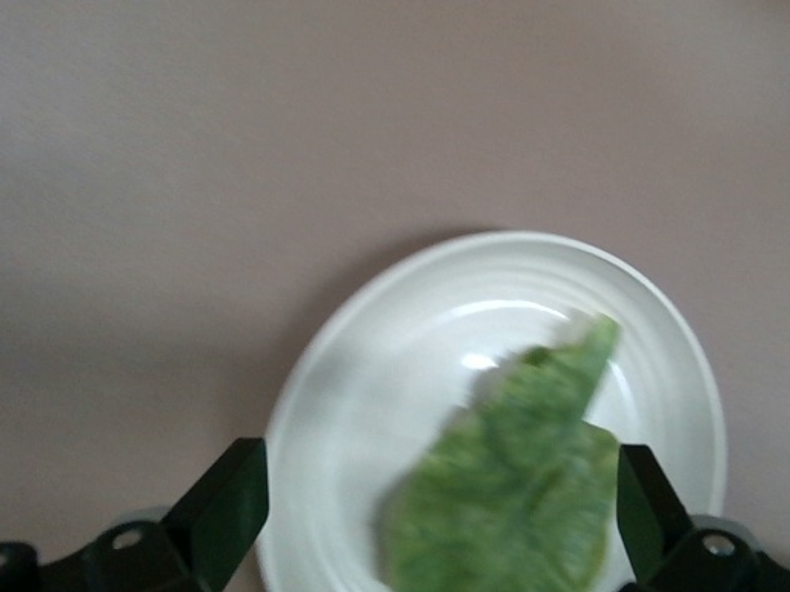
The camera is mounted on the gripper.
Does the leaf lie on the left-hand or right-hand side of the gripper?
right
How deep is the leaf relative to the fingertips, in the gripper's pointing direction? In cm, please. Roughly is fine. Leave out the unit.
8
